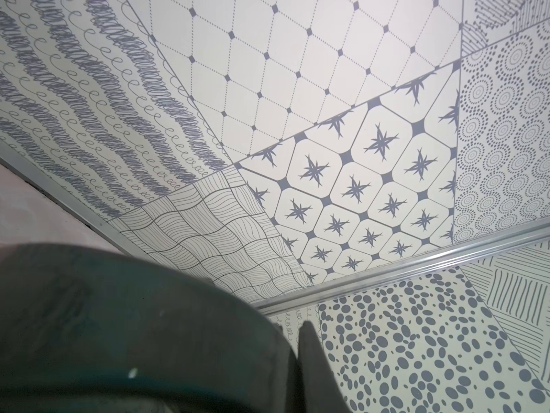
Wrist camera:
In this photo, of the spot at (521, 16) and the spot at (469, 126), the one closer to the camera is the spot at (521, 16).
From where the picture was taken, the spot at (350, 108) is about 13 in away.
The 3D distance between the spot at (469, 126) and the spot at (243, 115) comes to 14 in.
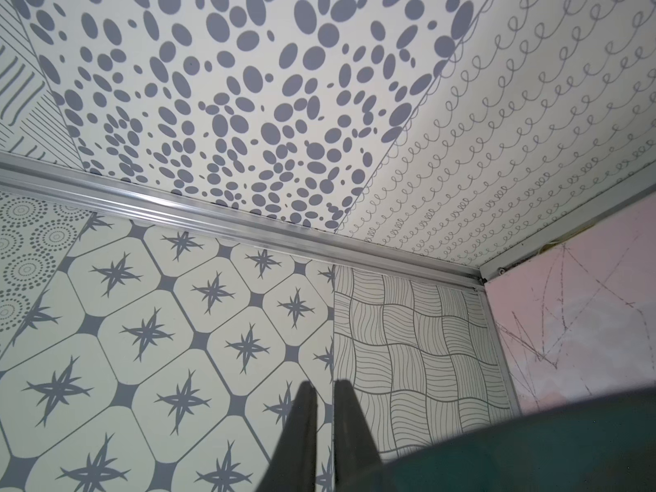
In this photo, of the spot at (335, 435) and the spot at (141, 138), the one closer to the camera is the spot at (335, 435).
From where the picture was taken, the spot at (58, 315) is about 11 in away.
The 3D distance between the spot at (335, 435) and the spot at (167, 358) comes to 12 in.
